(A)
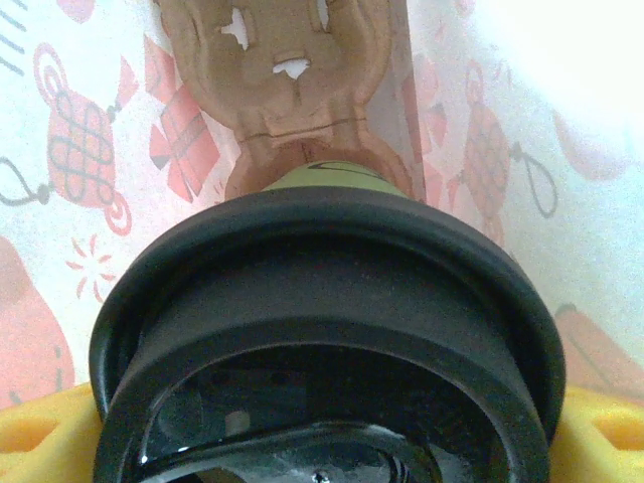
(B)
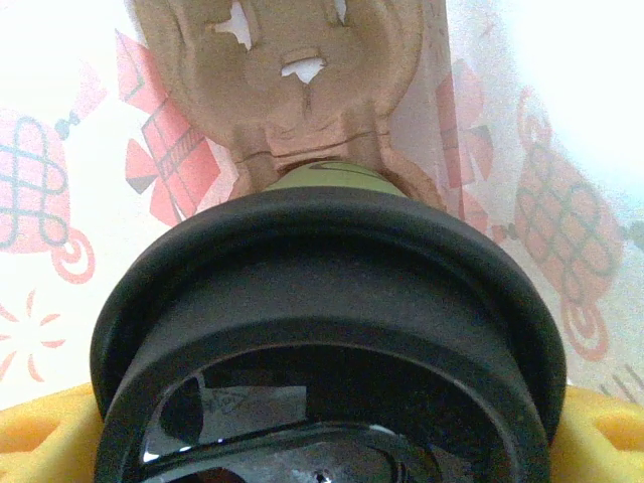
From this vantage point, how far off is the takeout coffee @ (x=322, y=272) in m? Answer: 0.067 m
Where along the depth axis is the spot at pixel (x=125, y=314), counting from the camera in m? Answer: 0.075 m
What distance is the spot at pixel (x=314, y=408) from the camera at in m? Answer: 0.077 m
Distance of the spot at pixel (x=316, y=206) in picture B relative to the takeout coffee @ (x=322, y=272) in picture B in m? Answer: 0.011 m
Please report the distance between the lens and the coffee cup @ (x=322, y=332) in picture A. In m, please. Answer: 0.051 m
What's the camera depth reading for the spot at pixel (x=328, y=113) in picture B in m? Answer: 0.172 m
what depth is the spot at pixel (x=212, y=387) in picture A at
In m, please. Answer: 0.065 m
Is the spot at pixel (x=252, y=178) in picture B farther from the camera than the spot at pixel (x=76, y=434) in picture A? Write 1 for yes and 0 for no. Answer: 1
